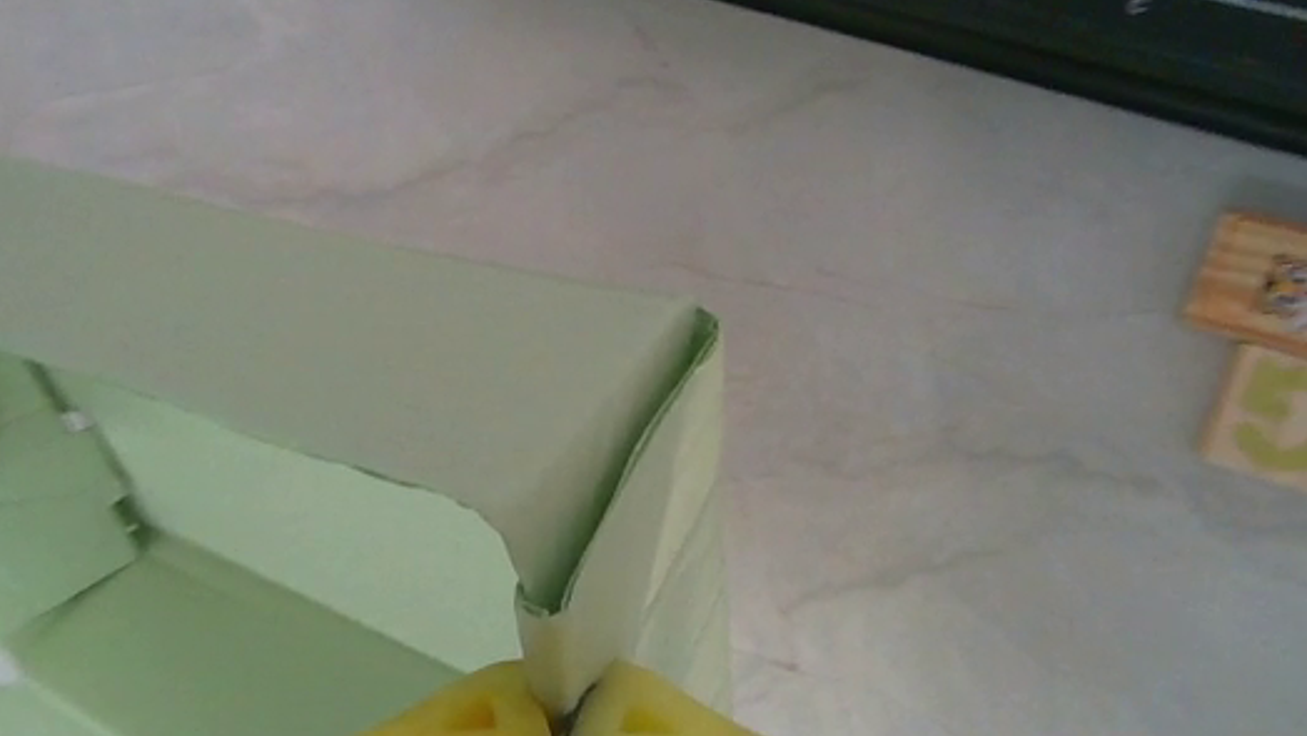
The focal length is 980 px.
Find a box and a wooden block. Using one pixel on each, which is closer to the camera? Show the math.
Box: pixel (195, 452), depth ≈ 20.3 cm
Wooden block: pixel (1270, 288), depth ≈ 23.2 cm
Compare the depths: 20.3 < 23.2
Answer: box
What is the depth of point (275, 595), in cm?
21.2
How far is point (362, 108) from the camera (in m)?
0.364
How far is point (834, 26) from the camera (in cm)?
28.9
